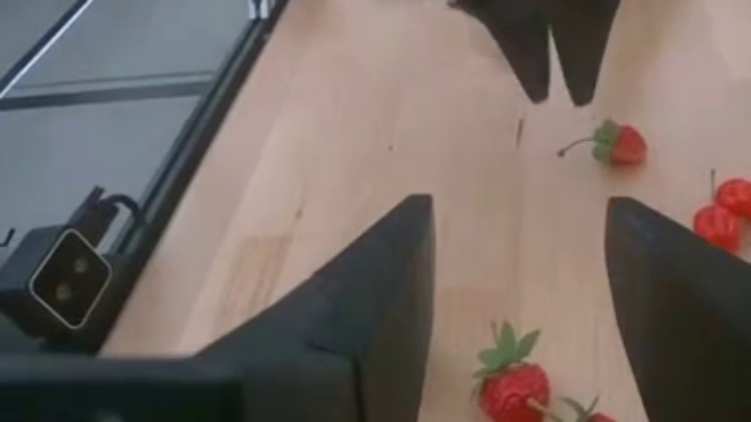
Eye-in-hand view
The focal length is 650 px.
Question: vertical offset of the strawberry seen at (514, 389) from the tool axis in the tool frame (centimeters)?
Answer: down: 15.0 centimeters

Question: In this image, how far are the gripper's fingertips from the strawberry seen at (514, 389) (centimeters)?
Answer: 19.6 centimeters

